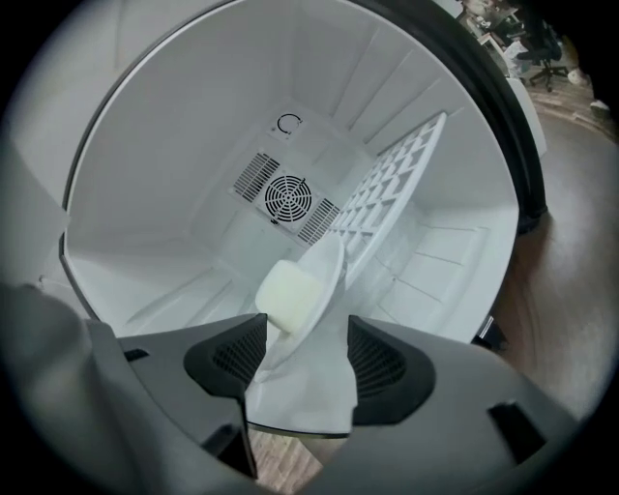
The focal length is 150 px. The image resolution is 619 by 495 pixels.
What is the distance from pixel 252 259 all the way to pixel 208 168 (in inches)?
7.10

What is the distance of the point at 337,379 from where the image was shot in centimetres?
17.2

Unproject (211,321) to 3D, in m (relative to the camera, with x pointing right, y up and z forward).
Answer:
(-0.115, -0.088, 0.142)

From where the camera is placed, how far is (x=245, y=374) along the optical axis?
6.2 cm

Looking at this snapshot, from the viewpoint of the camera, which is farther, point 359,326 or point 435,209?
point 435,209

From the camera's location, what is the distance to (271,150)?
237 mm

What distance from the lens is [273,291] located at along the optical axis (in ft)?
0.431

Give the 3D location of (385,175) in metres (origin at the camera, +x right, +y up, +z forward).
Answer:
(0.096, 0.090, 0.162)

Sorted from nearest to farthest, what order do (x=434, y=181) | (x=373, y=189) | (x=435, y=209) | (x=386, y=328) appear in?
(x=386, y=328) → (x=373, y=189) → (x=434, y=181) → (x=435, y=209)

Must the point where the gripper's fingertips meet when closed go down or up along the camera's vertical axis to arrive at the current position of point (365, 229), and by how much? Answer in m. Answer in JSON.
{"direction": "up", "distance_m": 0.069}

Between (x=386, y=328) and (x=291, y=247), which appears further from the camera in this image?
(x=291, y=247)

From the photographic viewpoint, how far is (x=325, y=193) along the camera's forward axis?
0.864 feet

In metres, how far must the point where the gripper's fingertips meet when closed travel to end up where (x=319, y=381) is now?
0.135

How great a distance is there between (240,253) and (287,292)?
180mm

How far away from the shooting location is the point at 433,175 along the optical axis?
192 millimetres

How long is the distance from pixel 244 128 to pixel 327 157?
0.163 metres

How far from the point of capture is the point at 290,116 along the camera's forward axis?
0.747 feet

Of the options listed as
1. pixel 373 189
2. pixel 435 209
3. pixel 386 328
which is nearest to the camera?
pixel 386 328

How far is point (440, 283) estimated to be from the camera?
18.0 cm

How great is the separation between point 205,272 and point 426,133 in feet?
1.201

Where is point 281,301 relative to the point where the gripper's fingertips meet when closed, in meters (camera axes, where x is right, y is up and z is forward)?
(-0.017, 0.005, 0.017)

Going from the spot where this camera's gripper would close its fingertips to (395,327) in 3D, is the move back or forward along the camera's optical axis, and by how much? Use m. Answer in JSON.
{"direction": "back", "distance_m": 0.040}

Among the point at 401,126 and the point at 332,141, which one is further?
the point at 332,141

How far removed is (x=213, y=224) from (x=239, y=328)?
0.243 meters

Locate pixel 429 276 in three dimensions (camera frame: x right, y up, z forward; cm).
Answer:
(20.3, -4.9, 20.4)

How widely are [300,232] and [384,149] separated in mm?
220

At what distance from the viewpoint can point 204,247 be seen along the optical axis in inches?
9.66
